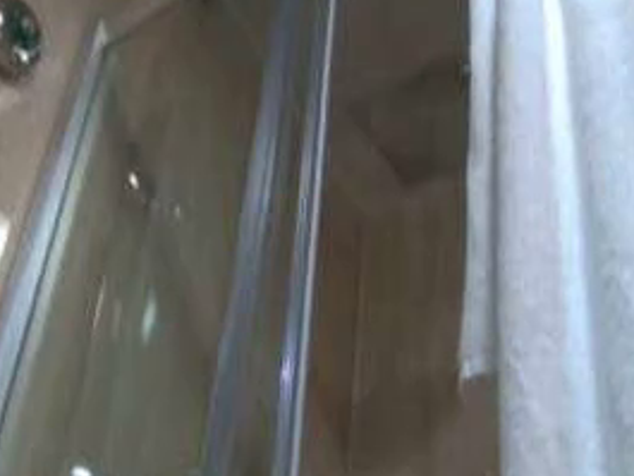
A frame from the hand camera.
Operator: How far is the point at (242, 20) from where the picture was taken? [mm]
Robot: ~1061 mm
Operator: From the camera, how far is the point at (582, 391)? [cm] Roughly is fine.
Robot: ~59 cm
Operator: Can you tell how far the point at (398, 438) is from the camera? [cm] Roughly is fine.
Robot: ~163 cm
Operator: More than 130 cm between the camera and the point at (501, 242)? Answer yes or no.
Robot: no
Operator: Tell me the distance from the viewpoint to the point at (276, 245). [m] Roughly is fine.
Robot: ~0.78 m
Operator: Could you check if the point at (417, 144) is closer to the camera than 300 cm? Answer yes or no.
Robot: yes
